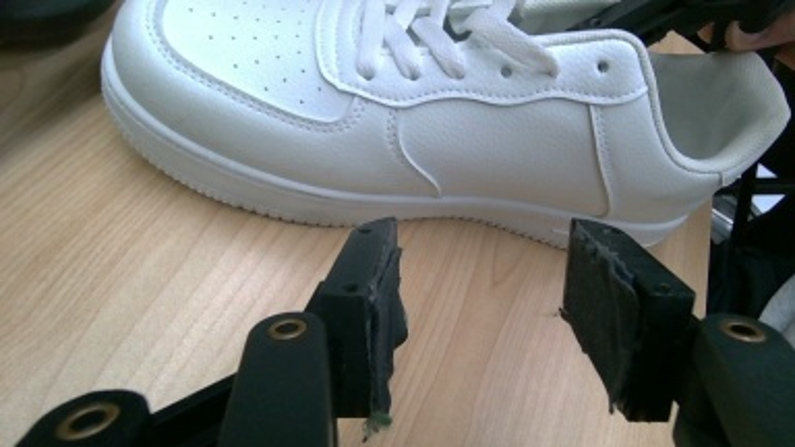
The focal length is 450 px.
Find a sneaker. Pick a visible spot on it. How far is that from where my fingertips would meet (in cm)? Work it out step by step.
Where the fingertips would meet: at (479, 256), depth ≈ 11.2 cm
Sneaker: at (342, 112), depth ≈ 15.9 cm
Forward = object depth - fingertip depth = 15.9 - 11.2 = 4.7 cm
Right of the fingertips ≈ -4.4 cm
Down from the fingertips ≈ -5.0 cm
Straight-line distance = √(forward² + right² + down²) = √(4.7² + (-4.4)² + (-5.0)²) = 8.2 cm
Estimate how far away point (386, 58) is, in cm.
15.8
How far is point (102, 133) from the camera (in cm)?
18.4
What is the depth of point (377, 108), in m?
0.159
